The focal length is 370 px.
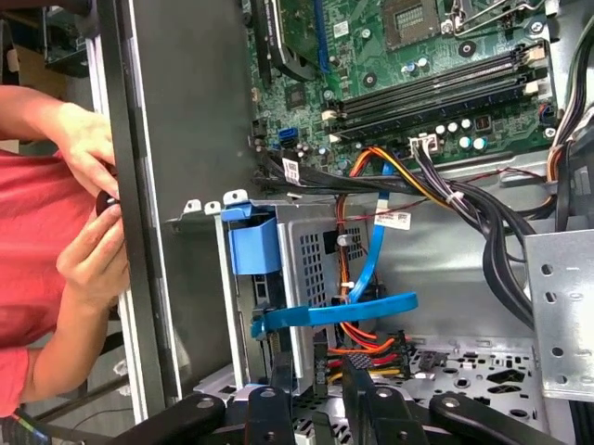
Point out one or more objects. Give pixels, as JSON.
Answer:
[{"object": "blue flat cable", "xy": [345, 311]}]

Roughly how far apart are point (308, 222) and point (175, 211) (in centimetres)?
8.9

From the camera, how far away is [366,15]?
30.7 cm

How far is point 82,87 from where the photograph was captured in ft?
6.284

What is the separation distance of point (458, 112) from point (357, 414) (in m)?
0.231

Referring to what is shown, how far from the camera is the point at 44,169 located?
0.653 meters

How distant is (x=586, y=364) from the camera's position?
12.9cm

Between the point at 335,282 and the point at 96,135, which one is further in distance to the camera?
the point at 96,135

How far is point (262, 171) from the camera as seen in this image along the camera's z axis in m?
0.355

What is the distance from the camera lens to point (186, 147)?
0.882 feet

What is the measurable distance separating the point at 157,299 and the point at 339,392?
0.125 metres

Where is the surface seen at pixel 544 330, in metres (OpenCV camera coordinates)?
(0.092, 0.038, 0.134)

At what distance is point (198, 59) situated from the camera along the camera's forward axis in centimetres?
29.7

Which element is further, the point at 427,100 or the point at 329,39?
the point at 329,39

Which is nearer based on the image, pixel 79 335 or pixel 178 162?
pixel 178 162

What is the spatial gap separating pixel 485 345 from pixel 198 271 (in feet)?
0.768

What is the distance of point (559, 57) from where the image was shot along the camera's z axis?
0.817ft

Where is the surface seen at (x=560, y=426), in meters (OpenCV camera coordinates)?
(0.125, 0.094, 0.171)
